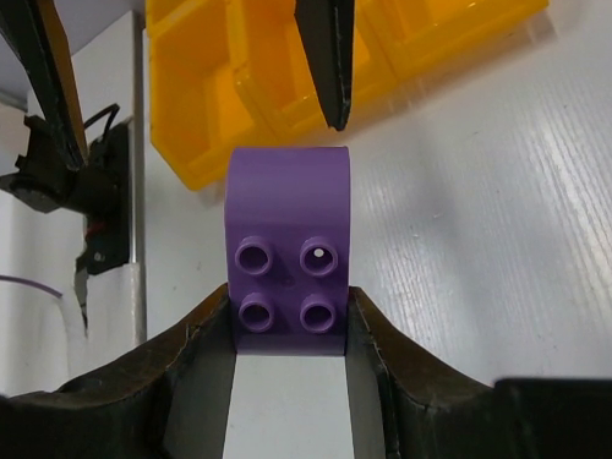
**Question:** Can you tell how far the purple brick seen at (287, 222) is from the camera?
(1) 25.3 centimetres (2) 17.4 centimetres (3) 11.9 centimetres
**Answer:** 3

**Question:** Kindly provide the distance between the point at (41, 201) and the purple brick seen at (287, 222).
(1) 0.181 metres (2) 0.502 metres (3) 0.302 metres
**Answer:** 2

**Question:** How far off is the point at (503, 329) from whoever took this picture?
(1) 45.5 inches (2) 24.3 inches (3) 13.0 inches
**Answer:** 3

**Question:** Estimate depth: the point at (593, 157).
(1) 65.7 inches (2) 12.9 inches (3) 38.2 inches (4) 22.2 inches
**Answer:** 2

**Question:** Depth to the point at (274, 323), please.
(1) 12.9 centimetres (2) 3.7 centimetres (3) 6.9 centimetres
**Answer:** 1

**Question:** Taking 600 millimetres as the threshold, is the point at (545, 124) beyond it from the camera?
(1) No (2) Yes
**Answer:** 1

